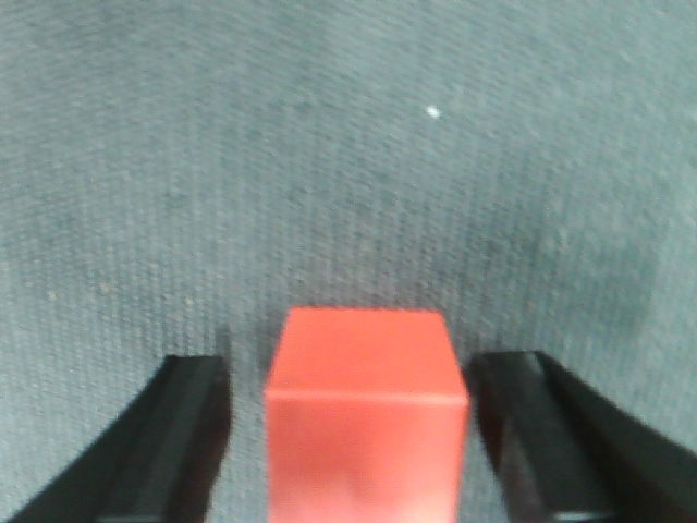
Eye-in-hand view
Give the 3D distance separating the point at <530, 309> and the point at <627, 192>.
3.2 cm
How much distance separates the camera from the point at <530, 309>?
12.4 cm
How far off is the point at <528, 155> from whoever took this picture?
11.1 cm
